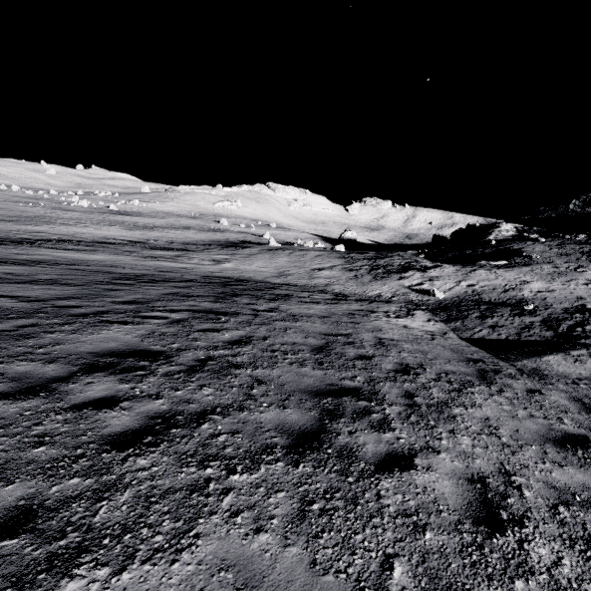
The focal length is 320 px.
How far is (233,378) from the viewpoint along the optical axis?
5.95 m

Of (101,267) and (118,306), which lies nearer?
(118,306)

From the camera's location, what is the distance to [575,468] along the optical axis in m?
4.71

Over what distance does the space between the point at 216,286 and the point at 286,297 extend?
351 centimetres

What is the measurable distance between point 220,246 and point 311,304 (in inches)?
909

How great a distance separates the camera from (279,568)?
259 cm

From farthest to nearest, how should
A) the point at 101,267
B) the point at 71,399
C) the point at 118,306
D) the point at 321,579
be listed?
the point at 101,267 → the point at 118,306 → the point at 71,399 → the point at 321,579

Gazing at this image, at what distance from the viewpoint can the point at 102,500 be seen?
9.75 ft

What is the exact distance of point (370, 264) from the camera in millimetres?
27973

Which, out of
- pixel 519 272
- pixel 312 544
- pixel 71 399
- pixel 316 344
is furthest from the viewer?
pixel 519 272

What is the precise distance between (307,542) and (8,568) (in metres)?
2.23

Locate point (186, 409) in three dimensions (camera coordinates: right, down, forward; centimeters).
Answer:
(-159, 166, 470)

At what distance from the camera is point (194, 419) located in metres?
4.48

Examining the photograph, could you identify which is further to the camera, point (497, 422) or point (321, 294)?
point (321, 294)

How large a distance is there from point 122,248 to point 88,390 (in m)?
25.1

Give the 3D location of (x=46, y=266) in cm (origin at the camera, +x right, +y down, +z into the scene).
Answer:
(-1176, -137, 1502)

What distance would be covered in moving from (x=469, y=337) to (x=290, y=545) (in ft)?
44.5

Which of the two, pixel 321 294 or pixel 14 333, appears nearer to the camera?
pixel 14 333

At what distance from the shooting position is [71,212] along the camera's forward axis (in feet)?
166

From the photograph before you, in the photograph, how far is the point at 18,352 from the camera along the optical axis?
5759 millimetres

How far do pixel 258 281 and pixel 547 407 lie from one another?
1570 centimetres

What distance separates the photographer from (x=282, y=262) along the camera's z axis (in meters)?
28.0

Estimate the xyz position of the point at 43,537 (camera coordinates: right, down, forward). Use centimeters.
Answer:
(-200, 192, 257)
